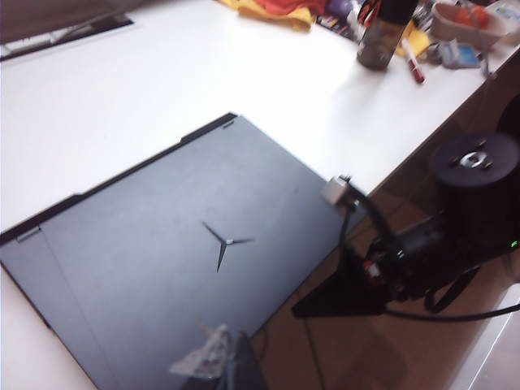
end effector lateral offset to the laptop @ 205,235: Left 6.6 centimetres
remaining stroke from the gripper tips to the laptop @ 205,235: 29.2 centimetres
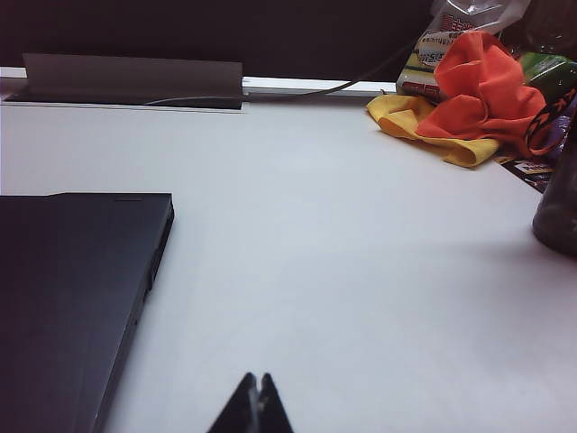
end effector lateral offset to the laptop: Left 15.1 centimetres
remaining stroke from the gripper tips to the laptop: 17.8 centimetres
